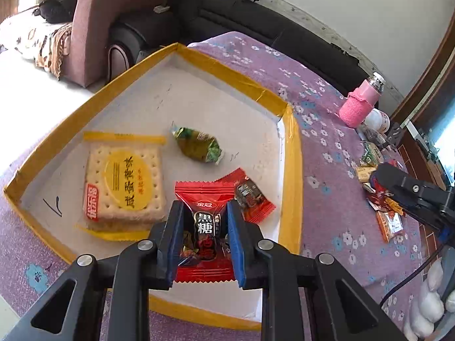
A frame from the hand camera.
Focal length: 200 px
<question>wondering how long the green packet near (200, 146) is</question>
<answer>About 5.2 centimetres, I think.</answer>
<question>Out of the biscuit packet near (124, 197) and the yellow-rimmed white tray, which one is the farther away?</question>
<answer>The farther one is the yellow-rimmed white tray.</answer>
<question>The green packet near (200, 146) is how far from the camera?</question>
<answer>Somewhere near 20.1 centimetres.</answer>
